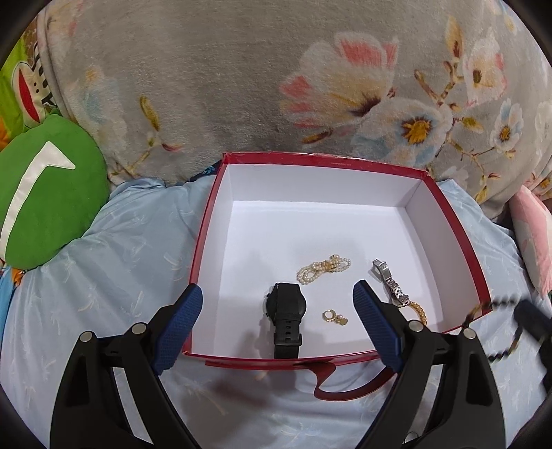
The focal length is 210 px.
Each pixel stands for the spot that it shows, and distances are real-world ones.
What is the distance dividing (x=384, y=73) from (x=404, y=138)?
5.51 inches

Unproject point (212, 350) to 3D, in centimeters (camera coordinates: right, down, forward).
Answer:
(-6.7, 13.2, 18.8)

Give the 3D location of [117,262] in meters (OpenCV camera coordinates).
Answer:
(-0.236, 0.057, 0.249)

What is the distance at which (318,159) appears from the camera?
27.9 centimetres

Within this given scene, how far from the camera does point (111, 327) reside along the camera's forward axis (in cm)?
18.2

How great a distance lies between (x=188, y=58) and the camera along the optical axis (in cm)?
21.2

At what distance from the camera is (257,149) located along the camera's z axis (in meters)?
0.364

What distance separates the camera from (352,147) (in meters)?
0.360

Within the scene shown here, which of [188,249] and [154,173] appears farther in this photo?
[154,173]

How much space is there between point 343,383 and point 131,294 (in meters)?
0.280

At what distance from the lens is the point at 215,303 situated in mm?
218

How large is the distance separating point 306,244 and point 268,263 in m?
0.059

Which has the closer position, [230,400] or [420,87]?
[230,400]

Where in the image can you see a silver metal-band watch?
(390, 282)

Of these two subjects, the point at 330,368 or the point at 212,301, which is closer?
the point at 330,368

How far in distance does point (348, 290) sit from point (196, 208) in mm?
257

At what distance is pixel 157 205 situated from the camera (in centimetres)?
32.3

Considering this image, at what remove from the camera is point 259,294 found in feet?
0.787

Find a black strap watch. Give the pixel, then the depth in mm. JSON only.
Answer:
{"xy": [286, 316], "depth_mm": 196}
